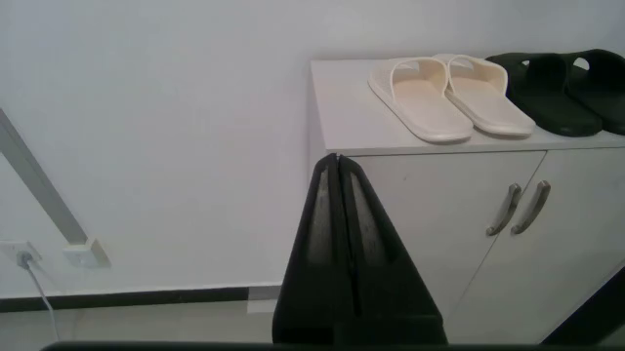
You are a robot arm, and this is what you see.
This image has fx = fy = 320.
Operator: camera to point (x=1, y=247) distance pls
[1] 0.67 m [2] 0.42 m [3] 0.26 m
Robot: 1
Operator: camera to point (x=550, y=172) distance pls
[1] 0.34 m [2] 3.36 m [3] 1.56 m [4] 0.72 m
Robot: 1
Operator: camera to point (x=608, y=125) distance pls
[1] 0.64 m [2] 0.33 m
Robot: 2
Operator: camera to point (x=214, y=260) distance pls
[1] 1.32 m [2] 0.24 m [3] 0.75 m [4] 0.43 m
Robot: 3
